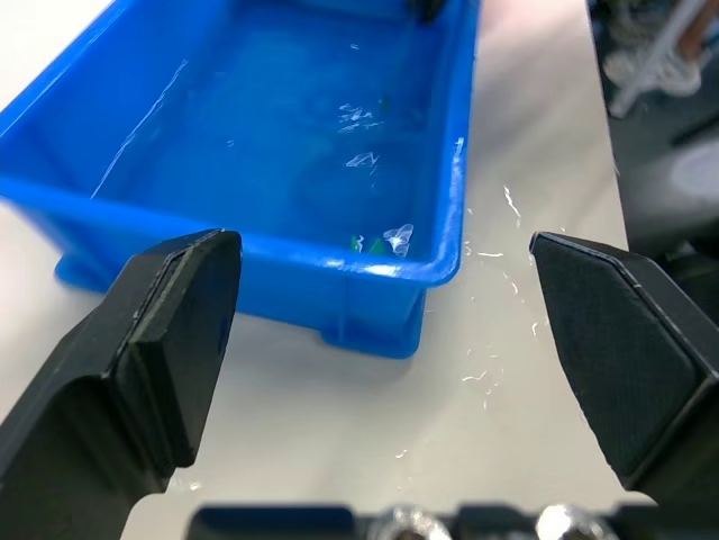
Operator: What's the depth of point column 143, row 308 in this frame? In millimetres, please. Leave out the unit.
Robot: 61
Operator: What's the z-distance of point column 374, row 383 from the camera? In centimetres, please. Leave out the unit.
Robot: 21
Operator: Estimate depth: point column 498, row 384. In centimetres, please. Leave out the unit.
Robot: 22
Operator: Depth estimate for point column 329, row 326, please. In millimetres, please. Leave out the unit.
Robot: 214
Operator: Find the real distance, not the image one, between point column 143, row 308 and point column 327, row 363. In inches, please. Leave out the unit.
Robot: 6
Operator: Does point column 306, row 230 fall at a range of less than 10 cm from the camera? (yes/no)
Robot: No
